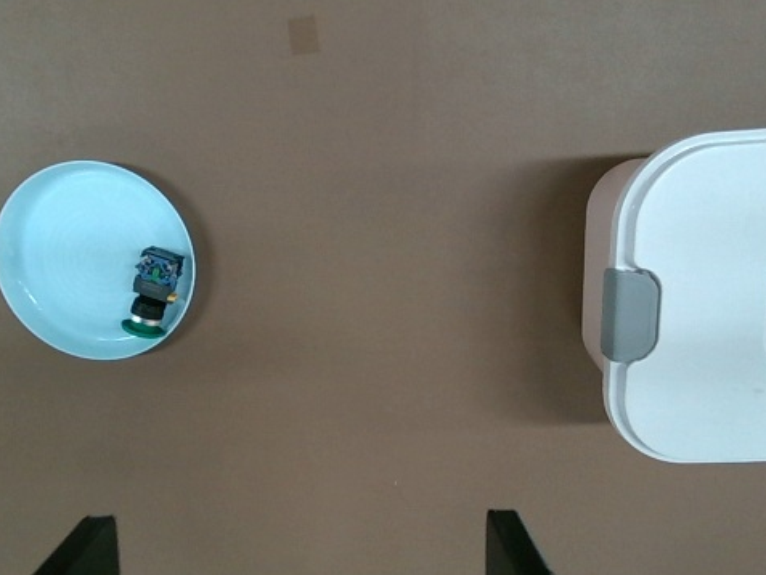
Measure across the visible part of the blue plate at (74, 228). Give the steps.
True size ≈ 18.3 cm
Edge pixels: (94, 163), (94, 358)
Size in the image = 358 - 163 = 195 px
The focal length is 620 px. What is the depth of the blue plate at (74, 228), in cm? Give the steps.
Distance from the camera = focal length × true size / size in the image = 620 × 18.3 / 195 = 58.2 cm
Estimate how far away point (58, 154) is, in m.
0.560
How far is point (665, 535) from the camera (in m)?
0.636
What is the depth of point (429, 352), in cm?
59.5
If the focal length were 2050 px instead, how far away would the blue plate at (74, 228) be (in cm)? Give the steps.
Distance from the camera = focal length × true size / size in the image = 2050 × 18.3 / 195 = 192.4 cm
